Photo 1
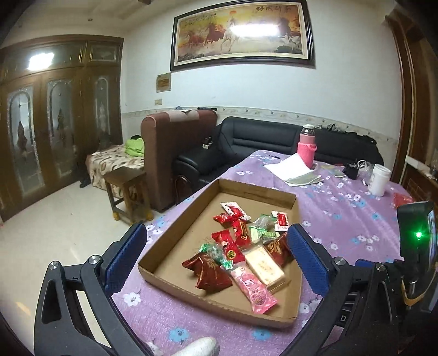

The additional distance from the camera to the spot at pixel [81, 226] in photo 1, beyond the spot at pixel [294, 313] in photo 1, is 113.6cm.
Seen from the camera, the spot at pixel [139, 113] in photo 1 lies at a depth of 259.1cm.
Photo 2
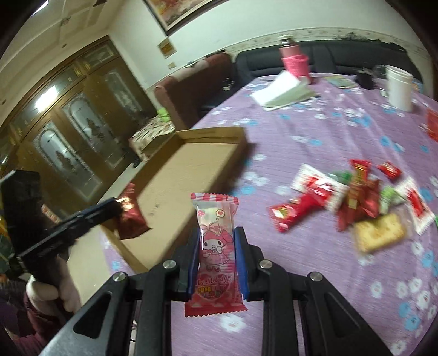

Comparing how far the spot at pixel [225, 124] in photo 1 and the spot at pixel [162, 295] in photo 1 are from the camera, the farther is the spot at pixel [225, 124] in photo 1.
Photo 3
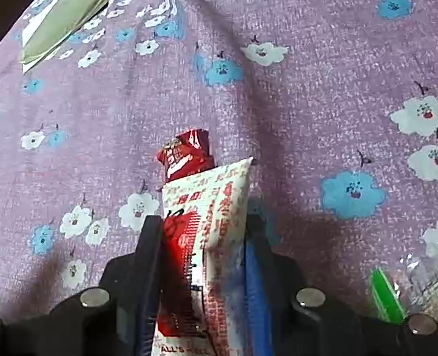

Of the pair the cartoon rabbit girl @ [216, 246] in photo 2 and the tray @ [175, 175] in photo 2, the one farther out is the tray.
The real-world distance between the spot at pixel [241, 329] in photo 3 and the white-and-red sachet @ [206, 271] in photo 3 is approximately 1.9cm.
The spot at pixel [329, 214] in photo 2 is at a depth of 17.0cm.
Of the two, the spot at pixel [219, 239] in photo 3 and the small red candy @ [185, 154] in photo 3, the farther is the small red candy @ [185, 154] in photo 3.
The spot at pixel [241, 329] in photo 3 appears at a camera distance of 9.8cm.
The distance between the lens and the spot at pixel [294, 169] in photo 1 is 56.5cm.
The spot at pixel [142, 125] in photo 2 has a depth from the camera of 294.0cm.
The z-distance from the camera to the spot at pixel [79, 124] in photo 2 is 201.2cm.
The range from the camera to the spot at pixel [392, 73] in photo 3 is 16.6cm.
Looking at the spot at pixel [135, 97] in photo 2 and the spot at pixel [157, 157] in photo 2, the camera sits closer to the spot at pixel [157, 157] in photo 2.
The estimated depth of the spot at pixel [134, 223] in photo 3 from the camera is 19.2cm.
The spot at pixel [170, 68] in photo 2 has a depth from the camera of 209.2cm.
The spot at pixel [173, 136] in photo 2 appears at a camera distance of 41.5cm.
